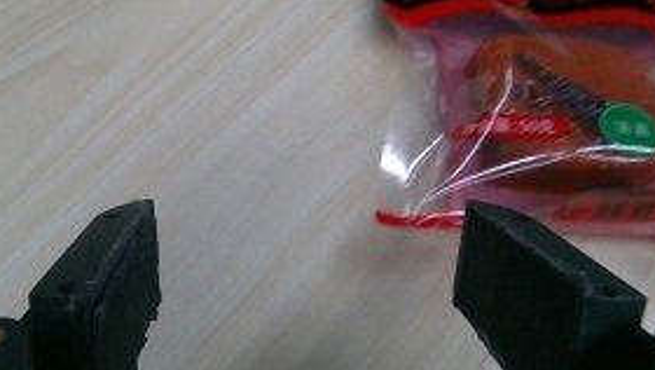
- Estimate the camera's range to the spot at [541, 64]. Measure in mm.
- That's 167mm.
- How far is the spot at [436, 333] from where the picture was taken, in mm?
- I'd say 147mm.
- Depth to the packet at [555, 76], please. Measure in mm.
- Estimated at 164mm.
